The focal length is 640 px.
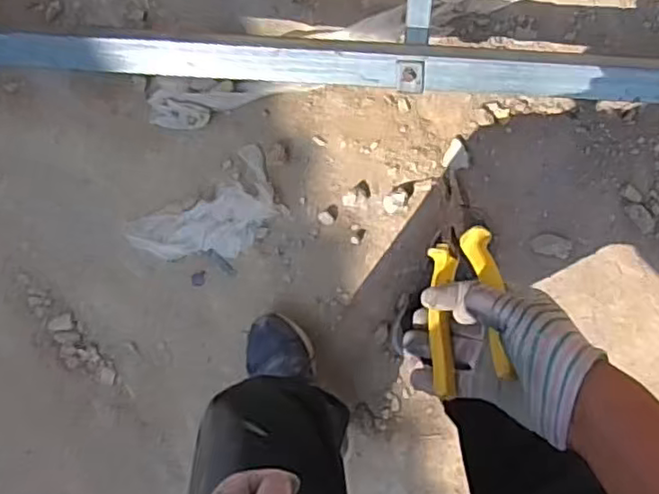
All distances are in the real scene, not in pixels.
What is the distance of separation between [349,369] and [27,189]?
27.82 inches

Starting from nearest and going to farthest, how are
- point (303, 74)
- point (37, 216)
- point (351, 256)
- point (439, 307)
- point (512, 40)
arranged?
point (439, 307) < point (303, 74) < point (512, 40) < point (351, 256) < point (37, 216)

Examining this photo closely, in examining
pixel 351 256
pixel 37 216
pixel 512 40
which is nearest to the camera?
pixel 512 40

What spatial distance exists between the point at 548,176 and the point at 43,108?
37.94 inches

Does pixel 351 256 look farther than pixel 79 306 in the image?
No

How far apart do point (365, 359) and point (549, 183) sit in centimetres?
47.7

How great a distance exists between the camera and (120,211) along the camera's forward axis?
1291mm

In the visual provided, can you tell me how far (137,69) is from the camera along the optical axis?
3.442ft

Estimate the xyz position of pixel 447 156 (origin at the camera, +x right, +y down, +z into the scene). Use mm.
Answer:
(220, -167, 1149)

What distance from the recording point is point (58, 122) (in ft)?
4.268

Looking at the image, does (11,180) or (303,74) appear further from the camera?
(11,180)

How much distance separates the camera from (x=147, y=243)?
4.227ft

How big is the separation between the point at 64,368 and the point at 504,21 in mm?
1065

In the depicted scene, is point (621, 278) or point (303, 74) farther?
point (621, 278)

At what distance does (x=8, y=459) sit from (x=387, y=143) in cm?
92.4

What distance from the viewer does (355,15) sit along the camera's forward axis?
1153 mm

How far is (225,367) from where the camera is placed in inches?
51.44

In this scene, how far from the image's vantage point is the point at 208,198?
1236 mm

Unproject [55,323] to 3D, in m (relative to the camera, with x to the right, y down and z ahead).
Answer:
(-0.510, 0.135, 1.367)

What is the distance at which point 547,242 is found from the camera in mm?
1136

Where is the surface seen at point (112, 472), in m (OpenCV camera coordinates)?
(-0.391, 0.414, 1.371)

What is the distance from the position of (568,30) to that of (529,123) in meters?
0.183

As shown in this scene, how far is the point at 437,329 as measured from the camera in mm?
519
